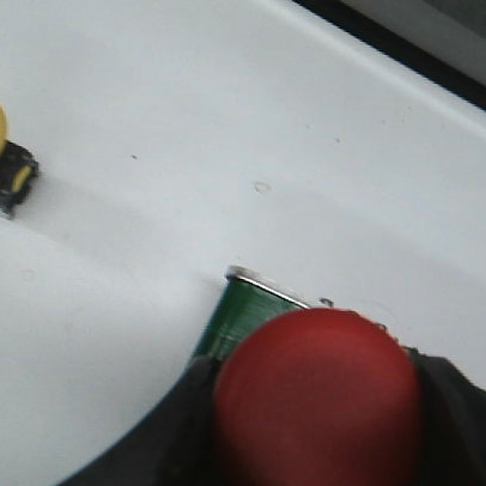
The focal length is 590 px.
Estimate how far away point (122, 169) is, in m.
0.312
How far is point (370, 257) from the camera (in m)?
0.342
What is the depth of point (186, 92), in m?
0.330
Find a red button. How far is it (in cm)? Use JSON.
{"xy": [319, 395], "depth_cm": 10.2}
